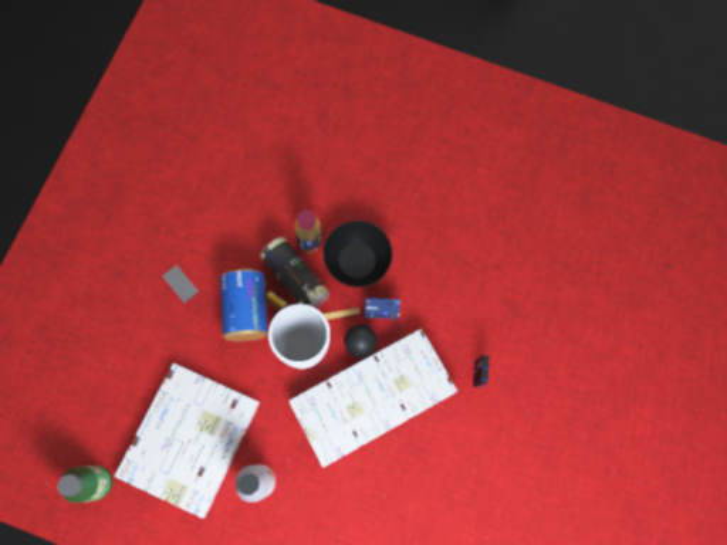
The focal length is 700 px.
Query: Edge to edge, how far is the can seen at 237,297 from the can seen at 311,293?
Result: approx. 1.6cm
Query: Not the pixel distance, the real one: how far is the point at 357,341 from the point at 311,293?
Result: approx. 11.2cm
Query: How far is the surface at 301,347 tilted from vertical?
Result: approx. 90 degrees
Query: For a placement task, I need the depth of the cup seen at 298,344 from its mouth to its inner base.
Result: approx. 13.5cm
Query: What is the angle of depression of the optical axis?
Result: approx. 75 degrees
